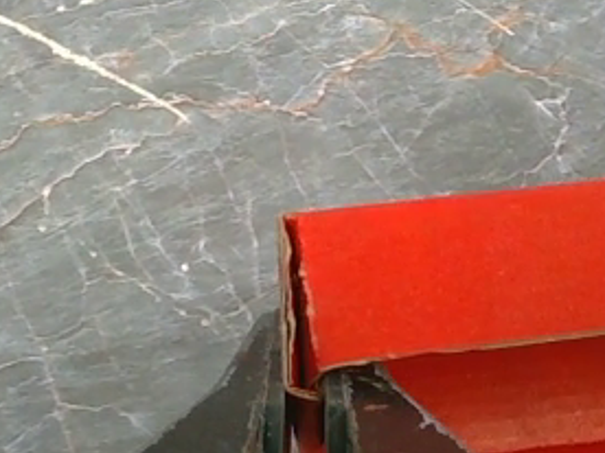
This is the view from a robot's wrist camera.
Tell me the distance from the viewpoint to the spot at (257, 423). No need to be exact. 0.10 metres
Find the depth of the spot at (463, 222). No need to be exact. 0.11 metres
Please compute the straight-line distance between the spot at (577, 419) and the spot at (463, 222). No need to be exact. 0.08 metres
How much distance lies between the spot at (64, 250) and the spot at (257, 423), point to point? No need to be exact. 0.12 metres
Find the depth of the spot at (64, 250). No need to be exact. 0.20 metres
